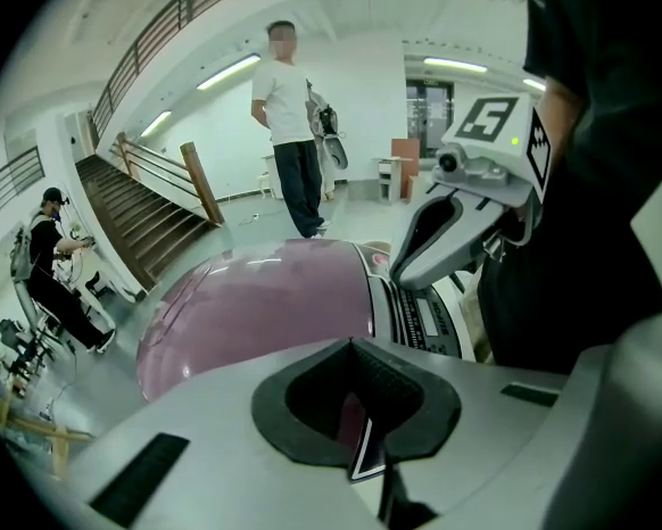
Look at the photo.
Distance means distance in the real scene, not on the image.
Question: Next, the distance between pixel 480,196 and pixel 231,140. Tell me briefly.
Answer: My estimate is 393.5 centimetres.

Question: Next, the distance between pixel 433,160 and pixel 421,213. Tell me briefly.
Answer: My estimate is 553.4 centimetres.

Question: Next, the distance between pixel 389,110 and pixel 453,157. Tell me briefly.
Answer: My estimate is 300.5 centimetres.

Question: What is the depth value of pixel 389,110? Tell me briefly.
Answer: Pixel 389,110 sits about 194.8 centimetres away.

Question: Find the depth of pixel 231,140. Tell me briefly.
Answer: Estimated at 257.7 centimetres.

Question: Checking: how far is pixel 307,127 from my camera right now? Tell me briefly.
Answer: The camera is 104.0 centimetres from pixel 307,127.

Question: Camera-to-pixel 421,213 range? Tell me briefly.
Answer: Close to 14.8 centimetres.

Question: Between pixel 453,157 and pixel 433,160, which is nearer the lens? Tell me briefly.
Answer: Closer: pixel 453,157

